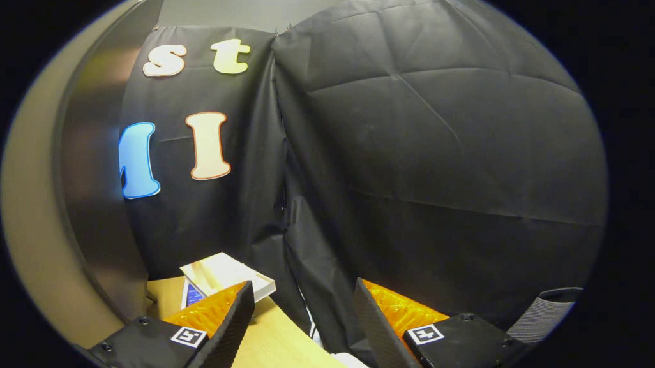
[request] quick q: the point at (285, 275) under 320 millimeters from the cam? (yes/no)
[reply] no
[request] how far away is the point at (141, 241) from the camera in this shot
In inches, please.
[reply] 17.4 inches
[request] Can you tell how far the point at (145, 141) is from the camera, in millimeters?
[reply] 442 millimeters
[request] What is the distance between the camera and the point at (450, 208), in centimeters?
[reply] 40.4 centimeters
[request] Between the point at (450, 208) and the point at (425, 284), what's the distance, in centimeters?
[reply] 25.5 centimeters
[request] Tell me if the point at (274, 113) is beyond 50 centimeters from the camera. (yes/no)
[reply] yes
